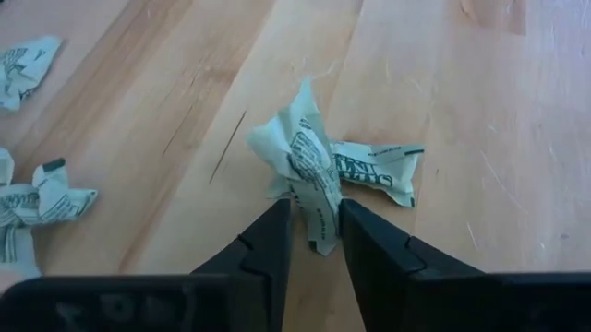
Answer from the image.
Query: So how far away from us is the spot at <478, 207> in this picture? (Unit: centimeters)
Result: The camera is 11.3 cm from the spot at <478, 207>.
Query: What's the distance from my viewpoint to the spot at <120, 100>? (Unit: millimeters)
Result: Its depth is about 132 mm.
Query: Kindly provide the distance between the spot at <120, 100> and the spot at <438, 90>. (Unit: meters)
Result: approx 0.143 m
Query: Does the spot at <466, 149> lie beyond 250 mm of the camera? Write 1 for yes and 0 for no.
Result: 0
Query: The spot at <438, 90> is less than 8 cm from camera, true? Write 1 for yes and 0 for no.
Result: 0
